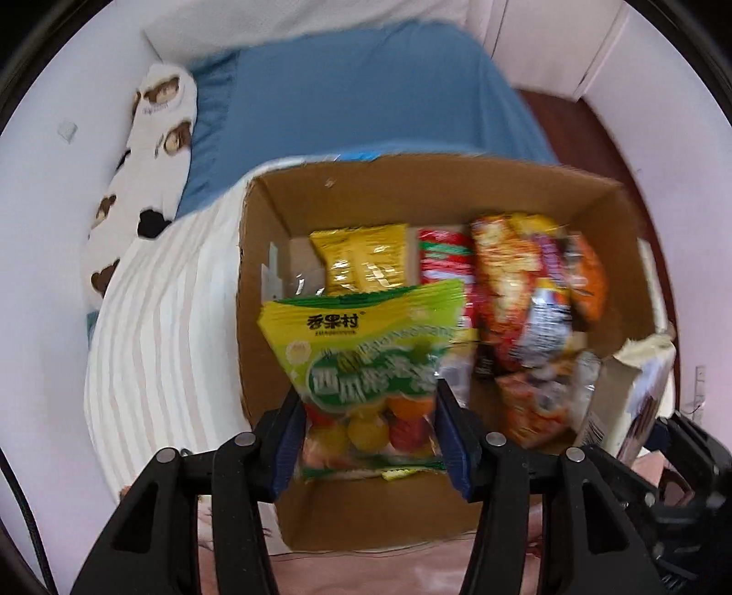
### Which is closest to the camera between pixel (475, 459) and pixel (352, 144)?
pixel (475, 459)

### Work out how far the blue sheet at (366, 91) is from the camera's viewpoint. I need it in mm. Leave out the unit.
775

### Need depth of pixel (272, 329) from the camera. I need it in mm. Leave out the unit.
88

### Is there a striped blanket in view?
Yes

